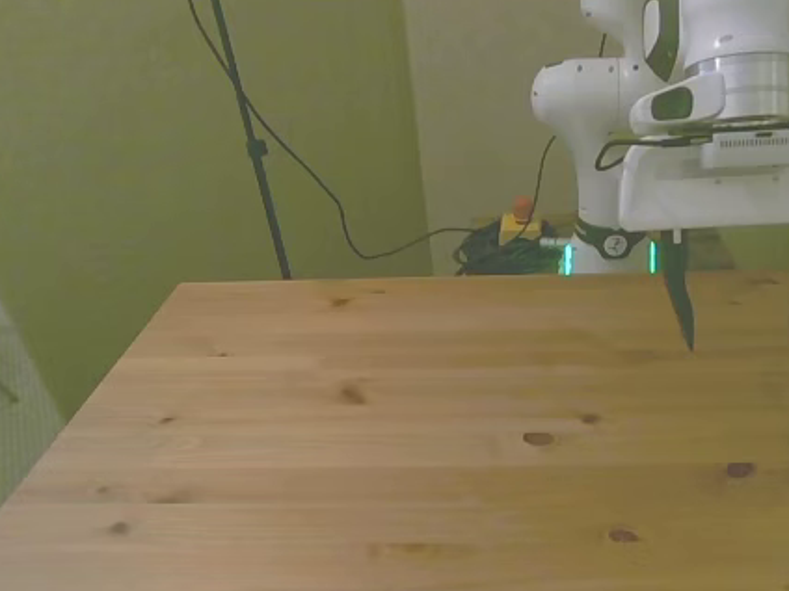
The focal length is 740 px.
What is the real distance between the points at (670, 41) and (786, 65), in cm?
10.3
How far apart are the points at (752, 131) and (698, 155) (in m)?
0.043
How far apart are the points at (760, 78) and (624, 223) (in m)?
0.145
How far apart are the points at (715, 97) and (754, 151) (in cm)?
5.6
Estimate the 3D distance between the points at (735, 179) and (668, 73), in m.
0.131
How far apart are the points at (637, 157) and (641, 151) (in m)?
0.005
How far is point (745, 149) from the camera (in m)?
0.579
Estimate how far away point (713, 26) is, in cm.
55.8
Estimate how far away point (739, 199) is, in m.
0.584
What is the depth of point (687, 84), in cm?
58.3
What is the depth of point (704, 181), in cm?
58.5
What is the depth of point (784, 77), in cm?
55.2
